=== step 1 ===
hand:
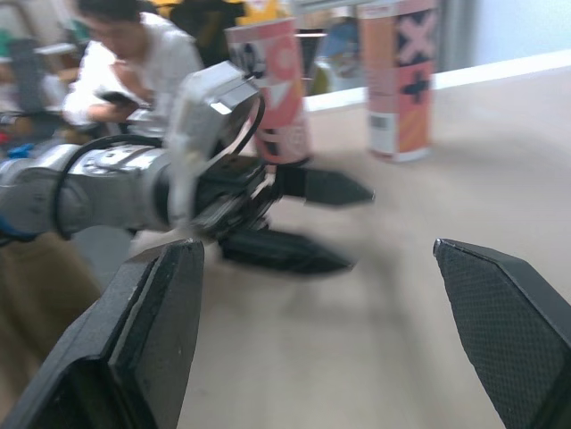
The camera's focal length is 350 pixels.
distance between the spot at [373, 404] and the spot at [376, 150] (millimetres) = 287
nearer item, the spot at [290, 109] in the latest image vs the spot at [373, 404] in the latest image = spot at [373, 404] in the latest image
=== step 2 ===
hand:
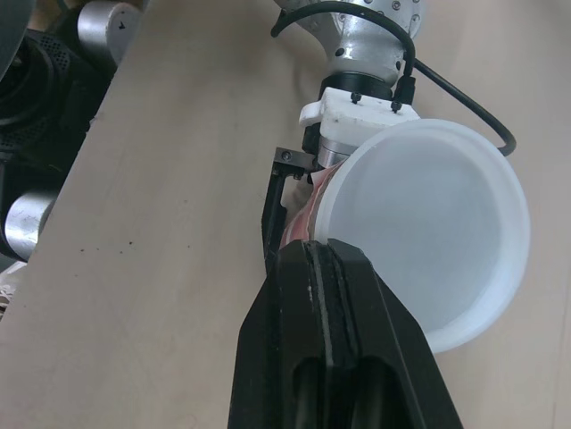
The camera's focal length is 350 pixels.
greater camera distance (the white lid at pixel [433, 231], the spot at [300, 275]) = white lid at pixel [433, 231]
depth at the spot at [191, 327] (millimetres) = 238
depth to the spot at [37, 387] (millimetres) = 222
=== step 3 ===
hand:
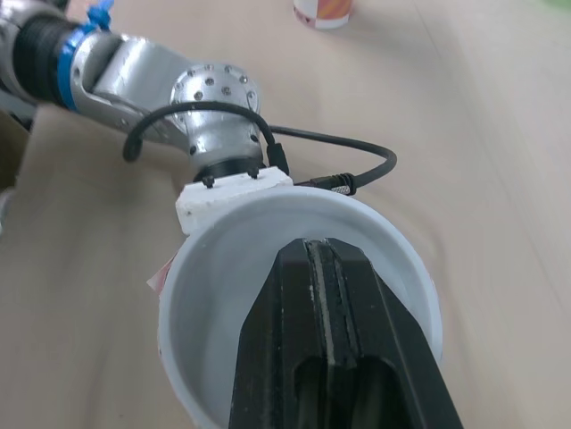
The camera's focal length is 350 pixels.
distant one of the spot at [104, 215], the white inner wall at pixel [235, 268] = spot at [104, 215]
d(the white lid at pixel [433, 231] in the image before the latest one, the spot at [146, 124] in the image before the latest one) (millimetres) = 223
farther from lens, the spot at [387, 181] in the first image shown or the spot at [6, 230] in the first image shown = spot at [387, 181] in the first image shown
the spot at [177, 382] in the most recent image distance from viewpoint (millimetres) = 81
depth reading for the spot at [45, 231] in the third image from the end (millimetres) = 269
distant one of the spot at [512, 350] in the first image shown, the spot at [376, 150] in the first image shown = spot at [376, 150] in the first image shown
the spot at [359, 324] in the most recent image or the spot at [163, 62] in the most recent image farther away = spot at [163, 62] in the most recent image
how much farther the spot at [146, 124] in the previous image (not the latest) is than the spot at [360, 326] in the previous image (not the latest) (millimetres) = 200
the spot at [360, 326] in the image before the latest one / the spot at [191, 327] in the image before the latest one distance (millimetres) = 202
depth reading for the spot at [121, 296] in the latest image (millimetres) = 231
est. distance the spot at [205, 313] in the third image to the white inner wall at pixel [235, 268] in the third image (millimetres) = 14
